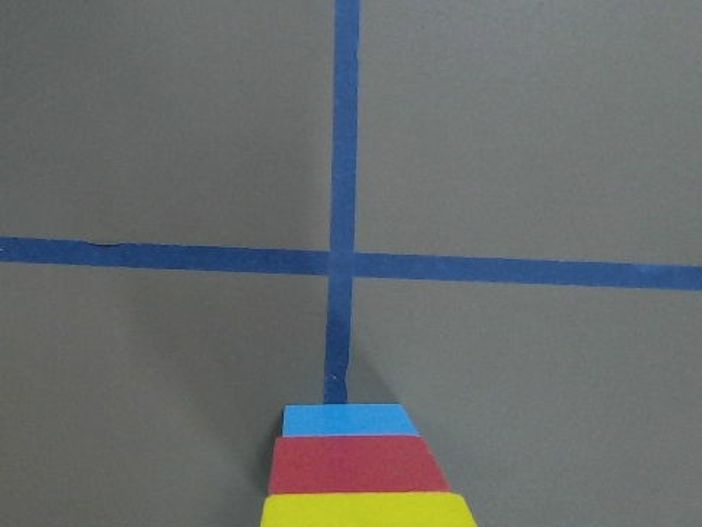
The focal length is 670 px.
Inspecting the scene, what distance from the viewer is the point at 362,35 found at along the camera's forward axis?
27.1 centimetres

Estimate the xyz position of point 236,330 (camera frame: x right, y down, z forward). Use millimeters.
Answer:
(-47, 28, 275)

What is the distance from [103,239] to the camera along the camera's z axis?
270mm

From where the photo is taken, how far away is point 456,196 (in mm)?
277

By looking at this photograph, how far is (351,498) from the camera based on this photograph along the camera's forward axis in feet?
0.578

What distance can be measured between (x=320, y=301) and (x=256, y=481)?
0.080 m

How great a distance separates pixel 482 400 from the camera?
283 mm

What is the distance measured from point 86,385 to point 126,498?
5.0 centimetres

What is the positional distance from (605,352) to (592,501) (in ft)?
0.208

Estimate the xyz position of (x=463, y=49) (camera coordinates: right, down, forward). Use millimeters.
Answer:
(46, -87, 274)

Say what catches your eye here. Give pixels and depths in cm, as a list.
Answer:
- central tape cross (348, 261): 27.6 cm

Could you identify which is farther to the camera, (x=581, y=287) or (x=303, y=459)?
(x=581, y=287)

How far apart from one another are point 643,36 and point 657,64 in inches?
0.50

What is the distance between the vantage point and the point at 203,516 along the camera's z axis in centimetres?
27.8

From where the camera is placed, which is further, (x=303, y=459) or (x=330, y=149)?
(x=330, y=149)

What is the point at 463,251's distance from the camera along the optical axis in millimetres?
279

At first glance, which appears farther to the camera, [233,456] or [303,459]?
[233,456]

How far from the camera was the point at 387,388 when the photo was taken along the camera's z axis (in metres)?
0.280
